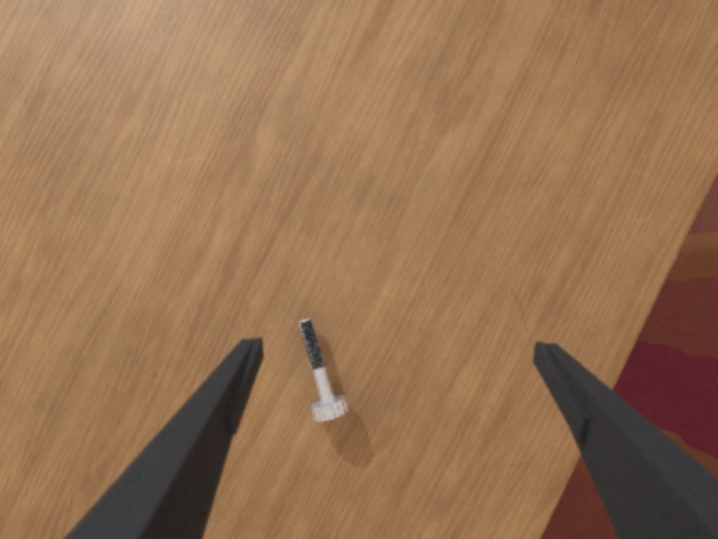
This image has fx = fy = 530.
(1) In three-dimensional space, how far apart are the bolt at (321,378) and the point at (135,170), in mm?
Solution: 149 millimeters
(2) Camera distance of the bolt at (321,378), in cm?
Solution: 27.2 centimeters
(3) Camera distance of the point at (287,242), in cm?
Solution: 28.5 centimeters
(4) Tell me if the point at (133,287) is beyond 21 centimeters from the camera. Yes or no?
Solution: yes
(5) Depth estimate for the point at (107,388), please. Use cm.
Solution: 28.3 centimeters
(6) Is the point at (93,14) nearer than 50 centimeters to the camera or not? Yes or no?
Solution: yes
